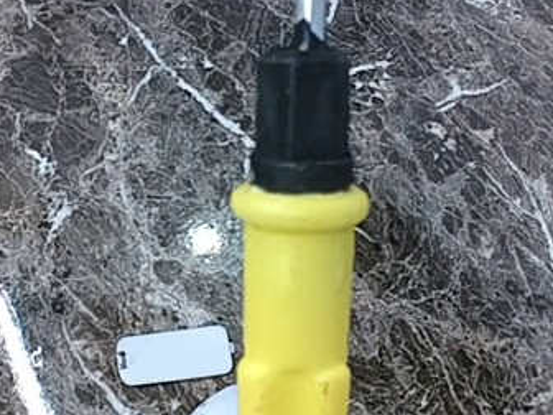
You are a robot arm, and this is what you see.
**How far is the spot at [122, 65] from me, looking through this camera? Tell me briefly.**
Roughly 39.6 cm.

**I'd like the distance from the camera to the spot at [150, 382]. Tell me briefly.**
28.3 cm or so.

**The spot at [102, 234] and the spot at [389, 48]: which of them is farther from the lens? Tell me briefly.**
It would be the spot at [389, 48].

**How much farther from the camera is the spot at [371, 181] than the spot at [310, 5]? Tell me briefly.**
It's 28.0 cm deeper.

